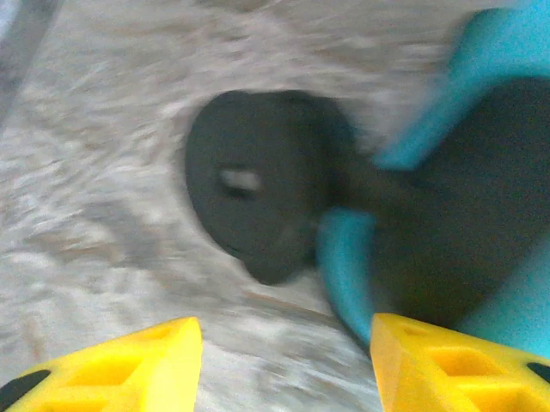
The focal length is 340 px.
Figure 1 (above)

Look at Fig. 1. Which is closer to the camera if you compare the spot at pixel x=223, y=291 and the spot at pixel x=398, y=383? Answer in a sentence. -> The nearer to the camera, of the spot at pixel x=223, y=291 and the spot at pixel x=398, y=383, is the spot at pixel x=398, y=383.
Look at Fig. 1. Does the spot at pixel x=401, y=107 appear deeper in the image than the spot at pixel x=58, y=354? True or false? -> true
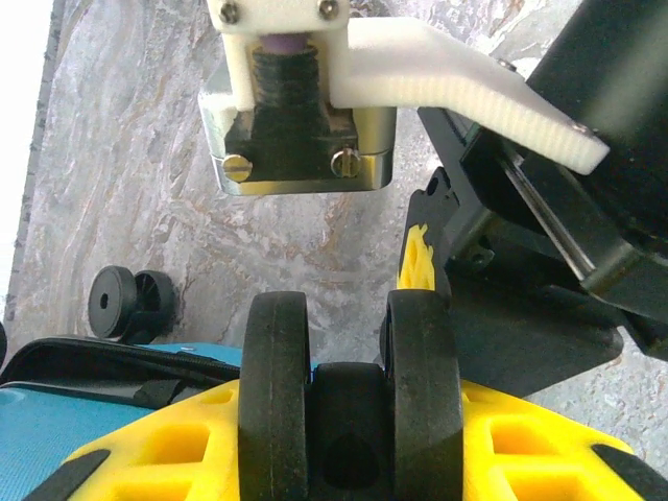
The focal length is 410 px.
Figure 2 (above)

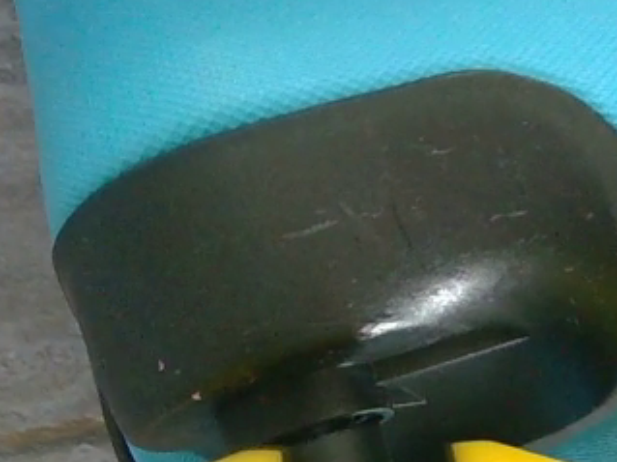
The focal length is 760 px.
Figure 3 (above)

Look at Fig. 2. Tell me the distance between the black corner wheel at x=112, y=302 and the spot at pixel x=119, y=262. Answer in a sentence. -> A straight line from the black corner wheel at x=112, y=302 to the spot at pixel x=119, y=262 would be 2.9 inches long.
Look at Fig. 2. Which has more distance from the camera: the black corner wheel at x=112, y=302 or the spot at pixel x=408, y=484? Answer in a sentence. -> Ranking the spot at pixel x=408, y=484 and the black corner wheel at x=112, y=302 by depth, the farther comes out as the black corner wheel at x=112, y=302.
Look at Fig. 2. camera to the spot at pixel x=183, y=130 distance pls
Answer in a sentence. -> Looking through the camera, the spot at pixel x=183, y=130 is about 14.5 inches away.
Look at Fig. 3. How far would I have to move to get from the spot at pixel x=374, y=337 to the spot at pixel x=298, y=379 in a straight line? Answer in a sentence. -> Between the spot at pixel x=374, y=337 and the spot at pixel x=298, y=379, the distance is 0.4 inches.
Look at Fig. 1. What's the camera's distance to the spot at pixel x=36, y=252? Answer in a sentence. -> The spot at pixel x=36, y=252 has a depth from the camera of 11.6 inches.
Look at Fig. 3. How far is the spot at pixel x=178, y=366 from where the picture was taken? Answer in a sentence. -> The range from the camera to the spot at pixel x=178, y=366 is 3.6 inches.
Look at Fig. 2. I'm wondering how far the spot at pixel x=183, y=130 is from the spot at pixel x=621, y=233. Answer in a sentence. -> Measured in 3D, the distance from the spot at pixel x=621, y=233 to the spot at pixel x=183, y=130 is 14.7 inches.
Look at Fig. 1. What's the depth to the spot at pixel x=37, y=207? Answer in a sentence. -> The camera is separated from the spot at pixel x=37, y=207 by 12.1 inches.
